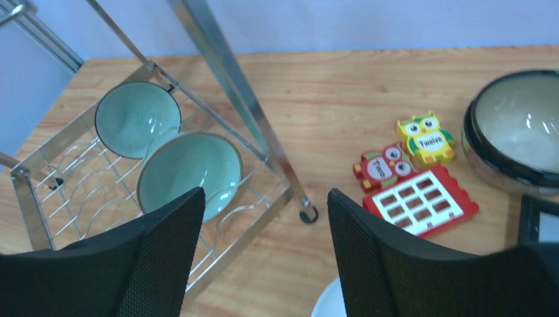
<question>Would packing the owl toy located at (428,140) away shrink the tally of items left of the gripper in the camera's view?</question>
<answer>No.</answer>
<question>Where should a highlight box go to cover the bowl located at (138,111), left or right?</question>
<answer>Left.</answer>
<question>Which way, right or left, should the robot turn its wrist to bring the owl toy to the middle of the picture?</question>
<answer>Right.</answer>
